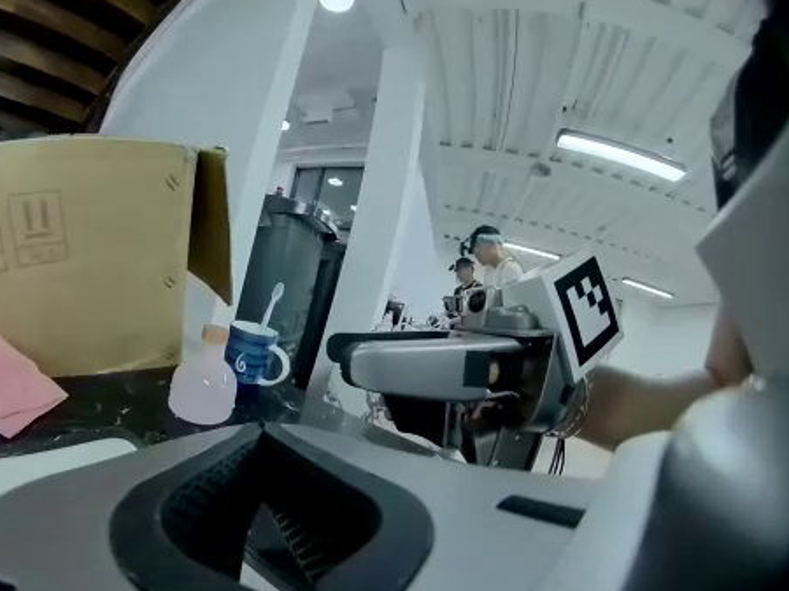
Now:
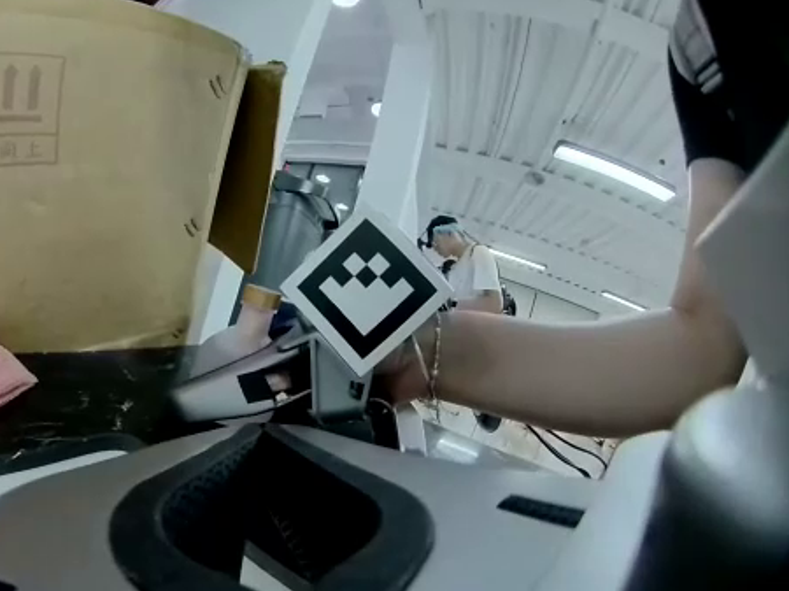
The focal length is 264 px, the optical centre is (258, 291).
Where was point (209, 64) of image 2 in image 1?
[163, 168]
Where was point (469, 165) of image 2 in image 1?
[475, 161]
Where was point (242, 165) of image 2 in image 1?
[207, 225]
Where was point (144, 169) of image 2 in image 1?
[127, 251]
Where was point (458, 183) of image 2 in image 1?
[467, 179]
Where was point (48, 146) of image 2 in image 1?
[60, 249]
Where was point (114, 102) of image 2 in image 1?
[99, 214]
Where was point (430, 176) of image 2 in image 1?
[438, 175]
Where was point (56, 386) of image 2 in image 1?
[81, 398]
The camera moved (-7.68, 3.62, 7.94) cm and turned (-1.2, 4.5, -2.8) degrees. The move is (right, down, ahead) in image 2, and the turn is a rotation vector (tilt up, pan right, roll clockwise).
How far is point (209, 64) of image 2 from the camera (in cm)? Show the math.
In image 1: (163, 168)
Lens distortion: too large to triangulate
Depth ~ 16.7 cm
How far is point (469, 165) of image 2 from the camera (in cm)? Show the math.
In image 1: (475, 161)
Lens distortion: too large to triangulate
Depth ~ 252.3 cm
